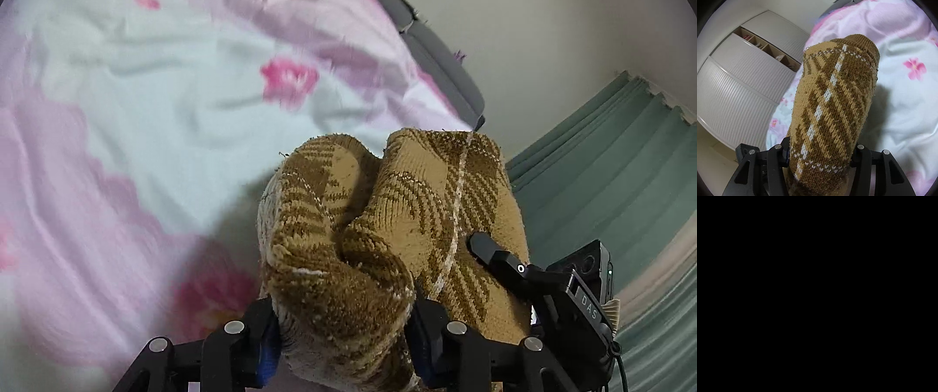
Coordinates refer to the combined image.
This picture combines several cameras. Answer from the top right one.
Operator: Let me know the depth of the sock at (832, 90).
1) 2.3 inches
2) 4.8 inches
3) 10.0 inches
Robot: 1)
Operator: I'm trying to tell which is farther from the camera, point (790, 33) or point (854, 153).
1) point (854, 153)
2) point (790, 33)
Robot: 2)
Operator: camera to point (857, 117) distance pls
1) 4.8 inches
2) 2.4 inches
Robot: 2)
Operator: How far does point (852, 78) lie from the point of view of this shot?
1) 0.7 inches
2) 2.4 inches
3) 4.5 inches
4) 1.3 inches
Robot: 2)
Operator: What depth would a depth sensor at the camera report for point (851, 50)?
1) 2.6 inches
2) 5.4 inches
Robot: 1)
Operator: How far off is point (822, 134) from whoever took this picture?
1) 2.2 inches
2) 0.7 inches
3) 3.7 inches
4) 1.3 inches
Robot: 1)
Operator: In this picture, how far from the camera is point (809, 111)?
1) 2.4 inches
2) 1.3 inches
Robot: 1)
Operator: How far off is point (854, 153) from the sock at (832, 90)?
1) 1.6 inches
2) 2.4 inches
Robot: 2)
